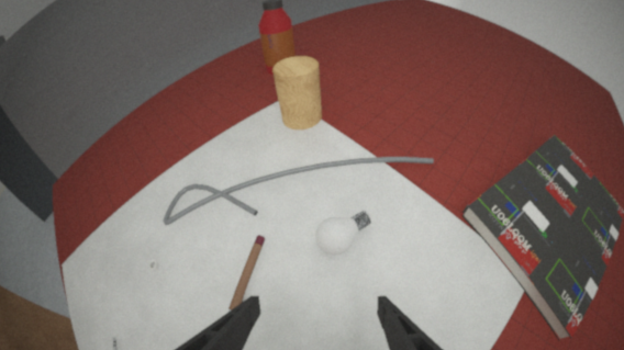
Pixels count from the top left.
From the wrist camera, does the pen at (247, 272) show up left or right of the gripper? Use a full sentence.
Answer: With respect to the fingers, the pen at (247, 272) is located on the left.
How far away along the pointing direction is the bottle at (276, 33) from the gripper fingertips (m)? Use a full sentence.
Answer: Counting only the direction the gripper points, the bottle at (276, 33) is ahead of the jaw tips by 0.199 metres.
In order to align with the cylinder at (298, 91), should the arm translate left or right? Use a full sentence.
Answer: To grasp the cylinder at (298, 91), the jaws have to slide left.
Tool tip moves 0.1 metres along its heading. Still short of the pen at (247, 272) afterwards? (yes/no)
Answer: No.
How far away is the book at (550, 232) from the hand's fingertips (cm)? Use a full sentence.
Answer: Distance from the claw tips to the book at (550, 232) is estimated at 23.4 centimetres.
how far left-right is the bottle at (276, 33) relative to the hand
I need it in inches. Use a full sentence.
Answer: The horizontal offset in the image from the tool tip to the bottle at (276, 33) is 3.0 inches to the left.
